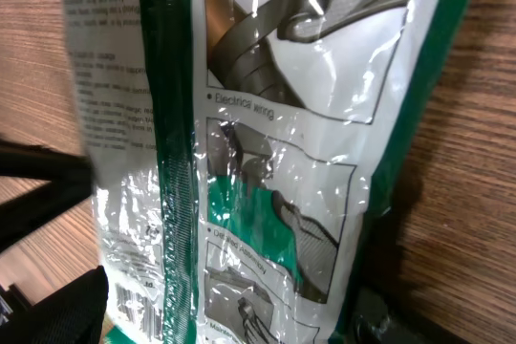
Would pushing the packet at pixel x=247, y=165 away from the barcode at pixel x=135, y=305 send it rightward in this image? Yes
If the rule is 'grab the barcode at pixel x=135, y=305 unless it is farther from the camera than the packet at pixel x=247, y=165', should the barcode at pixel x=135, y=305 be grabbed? No
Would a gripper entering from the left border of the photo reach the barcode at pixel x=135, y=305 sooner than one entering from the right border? Yes
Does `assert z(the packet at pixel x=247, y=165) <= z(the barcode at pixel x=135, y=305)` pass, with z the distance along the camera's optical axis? Yes
